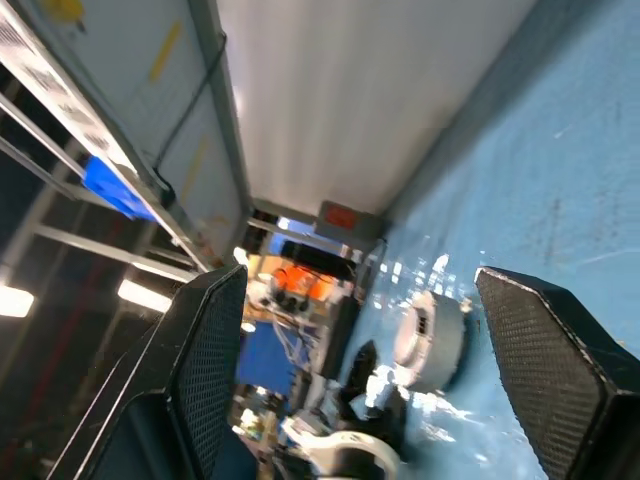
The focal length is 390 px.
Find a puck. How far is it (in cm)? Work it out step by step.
Position in the image: (433, 336)
Opposite edges: (415, 390), (443, 296)
Span in the image = √((443 − 415)² + (390 − 296)²) = 98 px
Actual span ≈ 8.7 cm
Depth = focal length × actual span / span in the image = 390 × 8.7 / 98 = 34.6 cm
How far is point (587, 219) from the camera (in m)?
0.233
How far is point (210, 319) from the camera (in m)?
0.076
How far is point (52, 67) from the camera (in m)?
0.299
